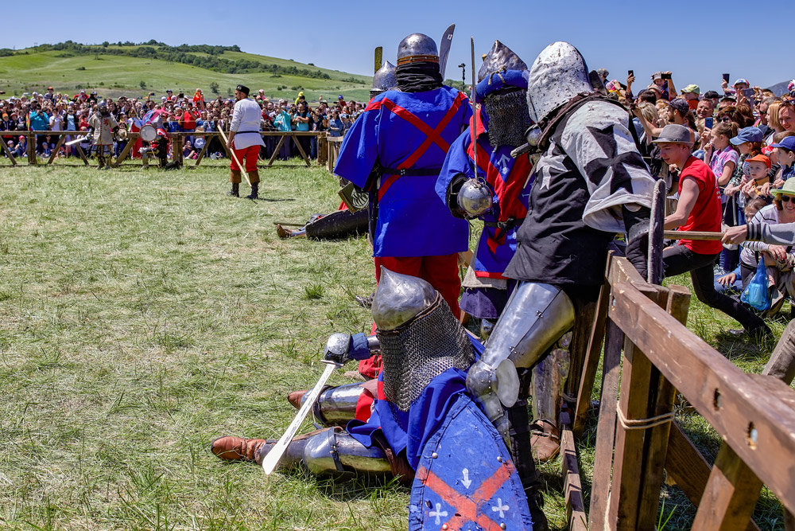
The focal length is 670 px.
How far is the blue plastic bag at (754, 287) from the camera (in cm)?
469.9
